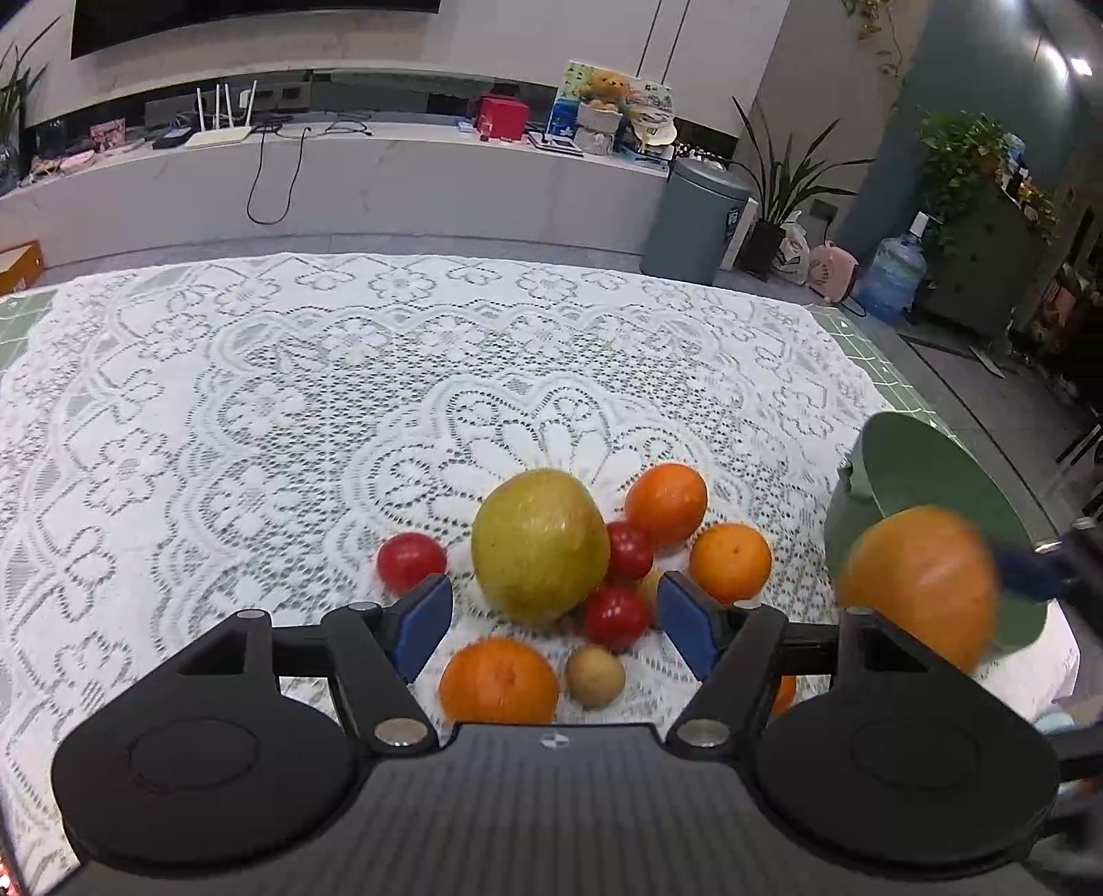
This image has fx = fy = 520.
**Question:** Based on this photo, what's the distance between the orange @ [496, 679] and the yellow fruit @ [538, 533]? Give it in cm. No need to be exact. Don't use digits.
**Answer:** Six centimetres

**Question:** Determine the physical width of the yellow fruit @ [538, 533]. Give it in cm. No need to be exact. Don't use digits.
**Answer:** Six centimetres

